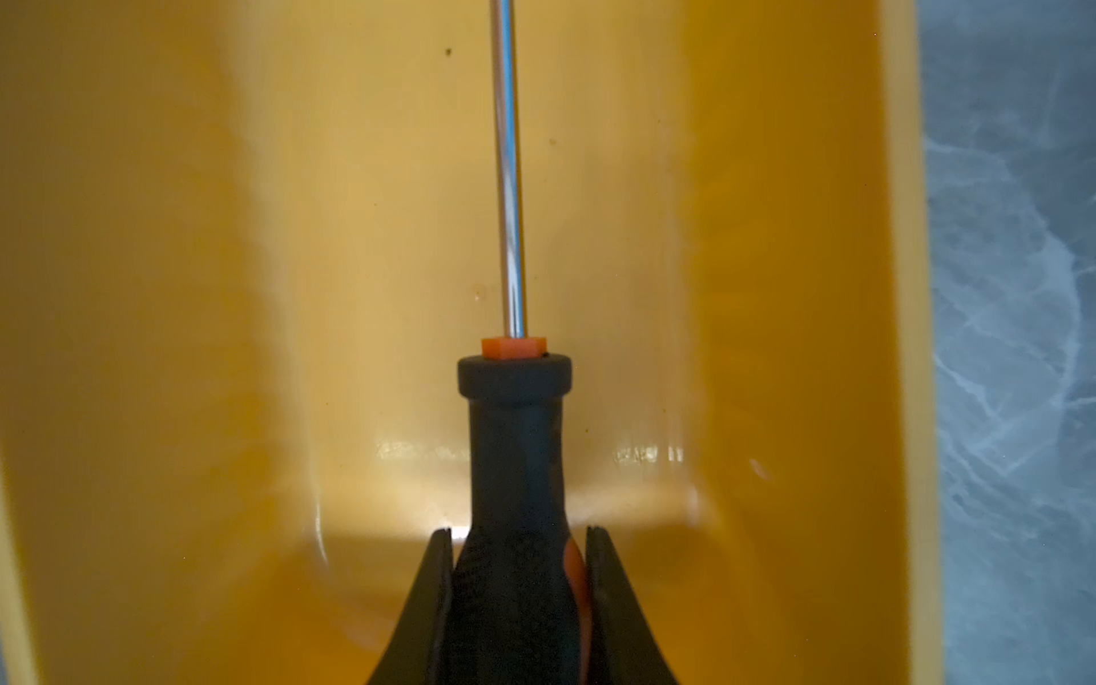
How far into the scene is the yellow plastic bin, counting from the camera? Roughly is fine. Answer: 12 cm
